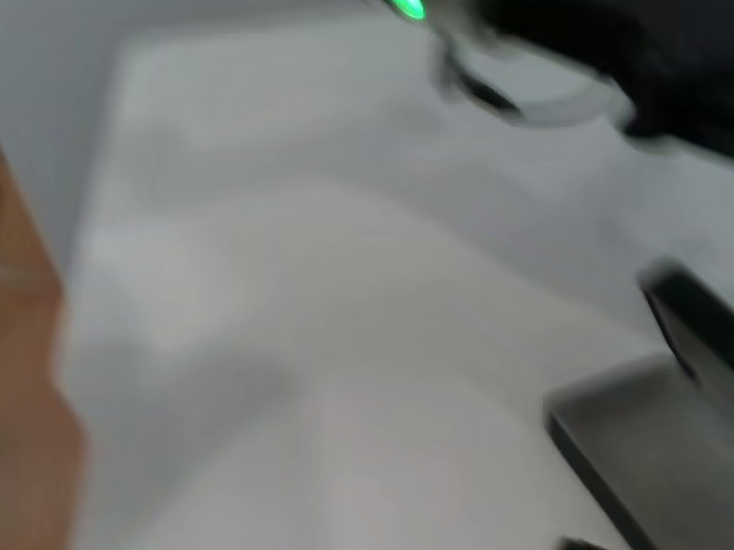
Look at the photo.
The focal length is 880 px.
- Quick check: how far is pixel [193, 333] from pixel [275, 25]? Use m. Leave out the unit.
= 0.342
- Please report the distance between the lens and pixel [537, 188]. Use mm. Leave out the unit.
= 520
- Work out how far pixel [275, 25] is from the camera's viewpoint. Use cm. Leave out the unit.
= 71.2
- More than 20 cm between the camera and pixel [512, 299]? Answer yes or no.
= Yes.
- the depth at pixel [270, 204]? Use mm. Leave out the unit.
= 533
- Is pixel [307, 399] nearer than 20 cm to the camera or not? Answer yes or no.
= No.
